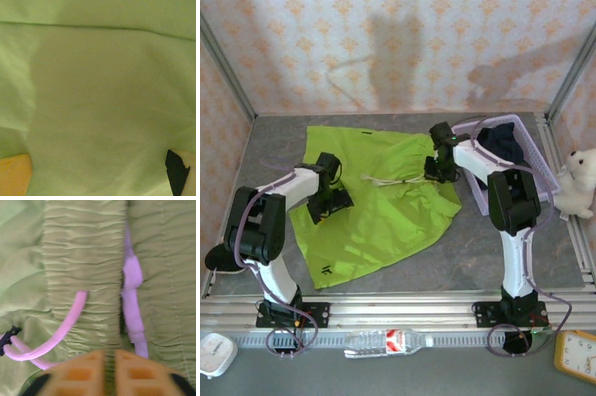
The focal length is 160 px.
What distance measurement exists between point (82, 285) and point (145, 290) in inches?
1.50

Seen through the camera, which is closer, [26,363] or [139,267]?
[139,267]

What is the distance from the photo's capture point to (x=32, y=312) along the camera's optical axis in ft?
0.415

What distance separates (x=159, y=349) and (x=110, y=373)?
1.40 inches

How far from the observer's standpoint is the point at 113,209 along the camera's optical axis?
3.23 inches

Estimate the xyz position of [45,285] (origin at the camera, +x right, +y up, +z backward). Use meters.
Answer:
(-0.037, 0.009, -0.116)

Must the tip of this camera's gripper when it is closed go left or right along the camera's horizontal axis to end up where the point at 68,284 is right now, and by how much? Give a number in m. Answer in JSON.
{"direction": "left", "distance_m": 0.024}

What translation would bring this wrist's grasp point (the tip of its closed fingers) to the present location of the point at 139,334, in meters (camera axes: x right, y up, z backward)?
(0.018, 0.011, -0.006)

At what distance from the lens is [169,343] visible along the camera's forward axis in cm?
9.7

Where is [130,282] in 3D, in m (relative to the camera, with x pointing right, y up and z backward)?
(0.019, 0.009, -0.091)

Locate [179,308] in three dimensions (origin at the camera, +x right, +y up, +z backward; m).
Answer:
(0.049, -0.006, -0.092)

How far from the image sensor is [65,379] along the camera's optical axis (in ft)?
0.204

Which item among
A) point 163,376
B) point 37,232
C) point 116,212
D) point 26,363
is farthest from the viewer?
point 26,363

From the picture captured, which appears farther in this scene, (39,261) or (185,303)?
(39,261)

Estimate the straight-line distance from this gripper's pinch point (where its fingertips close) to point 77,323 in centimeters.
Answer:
2.8

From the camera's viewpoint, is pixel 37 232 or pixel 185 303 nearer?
pixel 185 303

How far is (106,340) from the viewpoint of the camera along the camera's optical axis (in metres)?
0.091

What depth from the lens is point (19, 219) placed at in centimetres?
11.3

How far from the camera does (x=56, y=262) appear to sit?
92 millimetres

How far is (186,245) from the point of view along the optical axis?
8.4 centimetres

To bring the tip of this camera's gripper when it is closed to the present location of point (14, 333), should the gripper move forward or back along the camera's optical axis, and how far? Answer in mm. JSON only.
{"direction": "forward", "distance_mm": 40}

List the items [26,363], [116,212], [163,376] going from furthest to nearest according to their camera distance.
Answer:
[26,363]
[116,212]
[163,376]

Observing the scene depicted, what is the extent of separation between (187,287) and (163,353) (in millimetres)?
44

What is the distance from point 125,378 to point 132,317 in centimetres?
4.2

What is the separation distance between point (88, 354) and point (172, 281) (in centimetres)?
6.2

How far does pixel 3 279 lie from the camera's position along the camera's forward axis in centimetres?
12.1

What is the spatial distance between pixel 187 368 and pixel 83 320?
0.071 m
